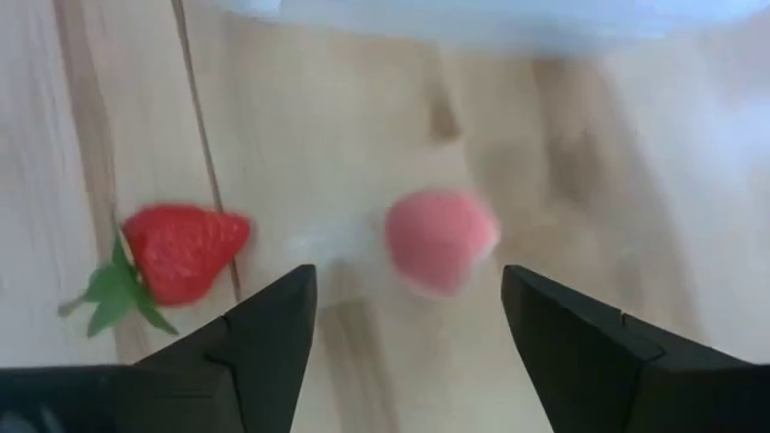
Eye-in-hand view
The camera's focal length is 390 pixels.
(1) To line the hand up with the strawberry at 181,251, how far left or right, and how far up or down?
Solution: Left 0.066 m, up 0.009 m.
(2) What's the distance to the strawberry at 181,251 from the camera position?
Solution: Approximately 0.108 m.
